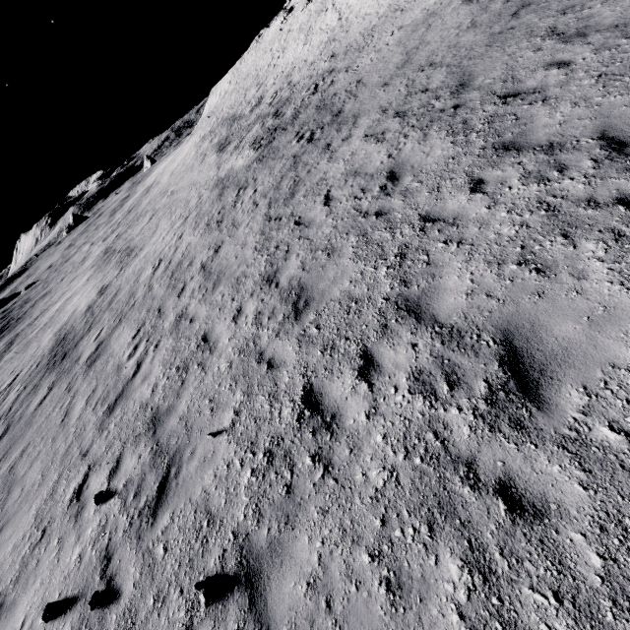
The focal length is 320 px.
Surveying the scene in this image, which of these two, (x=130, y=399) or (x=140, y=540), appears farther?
(x=130, y=399)

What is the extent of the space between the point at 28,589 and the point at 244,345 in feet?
19.0

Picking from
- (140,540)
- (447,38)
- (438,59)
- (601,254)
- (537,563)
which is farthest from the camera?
(447,38)

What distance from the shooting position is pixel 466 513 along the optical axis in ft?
10.1

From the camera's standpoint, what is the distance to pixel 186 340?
8414 millimetres

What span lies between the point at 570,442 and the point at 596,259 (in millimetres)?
2380

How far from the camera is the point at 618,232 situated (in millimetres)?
3980

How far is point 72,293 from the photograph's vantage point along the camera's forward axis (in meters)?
24.0

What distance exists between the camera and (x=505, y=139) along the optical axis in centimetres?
638

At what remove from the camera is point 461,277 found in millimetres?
4844

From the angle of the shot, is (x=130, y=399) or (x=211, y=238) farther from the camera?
(x=211, y=238)

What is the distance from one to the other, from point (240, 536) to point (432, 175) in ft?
24.7

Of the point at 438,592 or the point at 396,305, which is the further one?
the point at 396,305

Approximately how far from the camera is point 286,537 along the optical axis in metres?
3.82

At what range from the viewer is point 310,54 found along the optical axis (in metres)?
26.8

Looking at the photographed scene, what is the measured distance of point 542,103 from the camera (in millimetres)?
6445

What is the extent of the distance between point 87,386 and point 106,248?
2523cm

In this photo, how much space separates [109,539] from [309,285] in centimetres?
582

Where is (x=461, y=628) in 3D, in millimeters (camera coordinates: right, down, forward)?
(1218, 2613, 2625)

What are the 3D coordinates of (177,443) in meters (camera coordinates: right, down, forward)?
(-2.62, 2.45, 6.00)

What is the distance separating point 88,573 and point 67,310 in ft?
66.5

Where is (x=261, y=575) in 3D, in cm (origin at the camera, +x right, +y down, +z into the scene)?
(-63, 307, 371)

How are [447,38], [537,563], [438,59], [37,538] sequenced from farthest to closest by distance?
[447,38] > [438,59] > [37,538] > [537,563]
